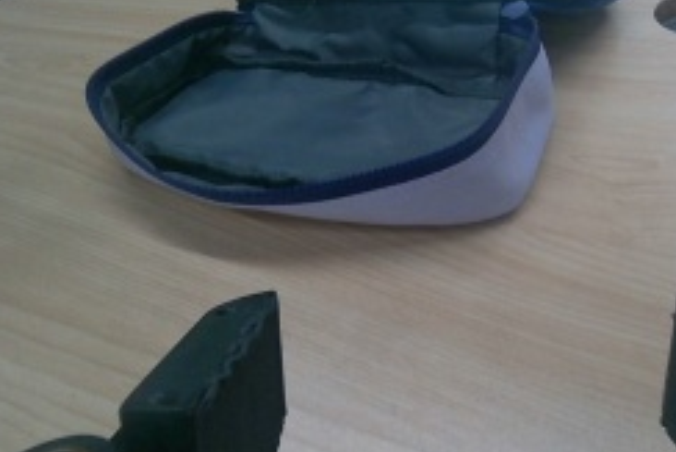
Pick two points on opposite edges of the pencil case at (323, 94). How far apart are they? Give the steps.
True size ≈ 21.6 cm
Opposite edges: (87, 94), (549, 94)
Apparent size = 549 - 87 = 462 px
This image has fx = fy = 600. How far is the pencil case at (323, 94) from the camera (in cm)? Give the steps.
Depth = focal length × true size / apparent size = 600 × 21.6 / 462 = 28.1 cm
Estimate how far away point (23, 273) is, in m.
0.276
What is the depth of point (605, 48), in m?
0.316
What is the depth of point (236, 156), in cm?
28.8
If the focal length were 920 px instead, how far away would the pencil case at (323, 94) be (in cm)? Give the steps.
Depth = focal length × true size / apparent size = 920 × 21.6 / 462 = 43.0 cm
